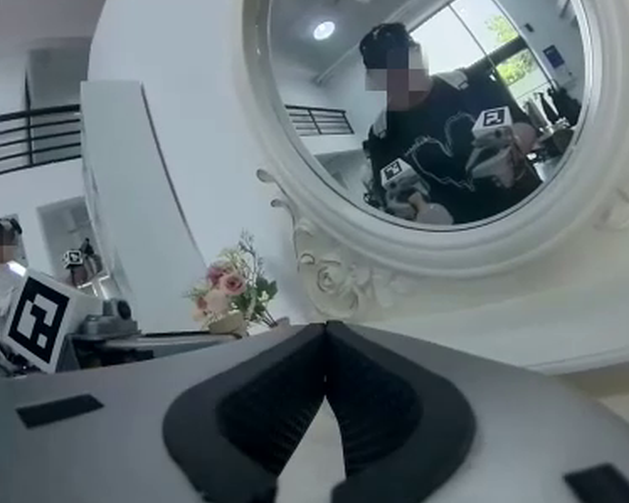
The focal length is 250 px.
In the comparison between the spot at [261, 76] and the spot at [202, 68], the closer to the camera is the spot at [261, 76].
The camera's distance to the spot at [414, 88] comes out to 0.275m.
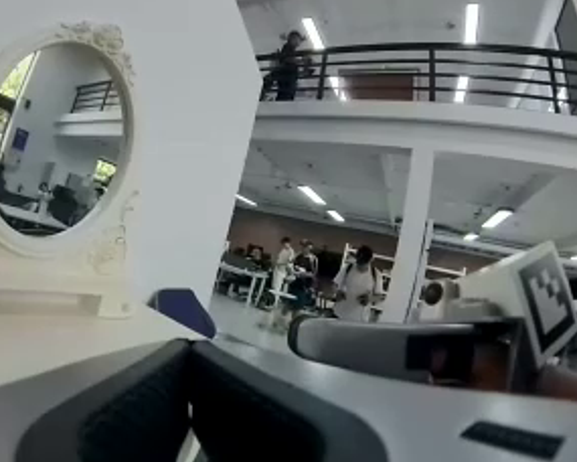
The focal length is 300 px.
In the comparison between the spot at [7, 304] and the spot at [333, 219], the closer to the camera is the spot at [7, 304].
The camera's distance to the spot at [312, 100] comes out to 3.538m.
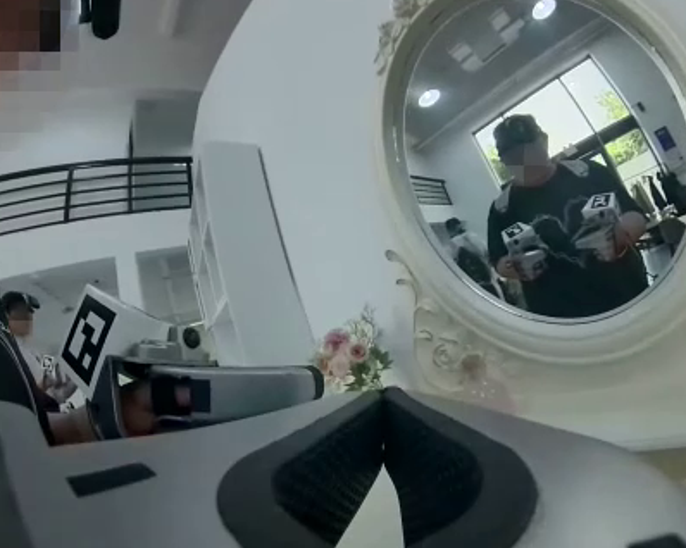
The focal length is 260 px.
In the comparison between the spot at [276, 304] and the spot at [552, 78], the closer to the camera is the spot at [552, 78].
The camera's distance to the spot at [350, 304] comes out to 0.693m.
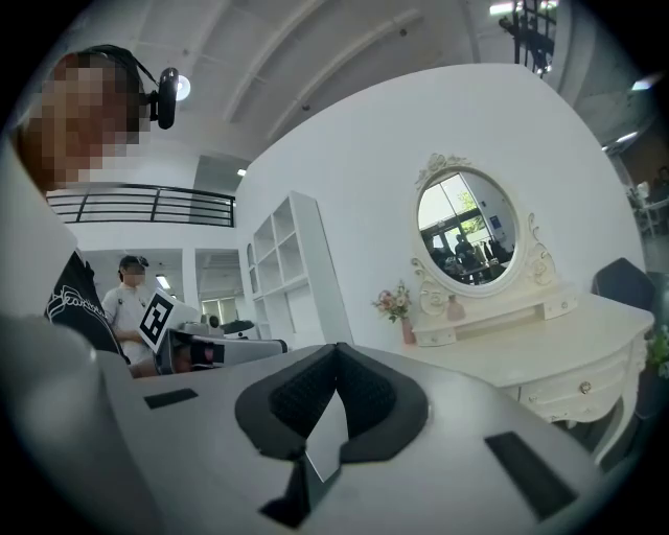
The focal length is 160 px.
In the comparison between the spot at [290, 150] and the spot at [223, 279], the closer to the camera is the spot at [290, 150].
The camera's distance to the spot at [430, 261] comes out to 0.693m.
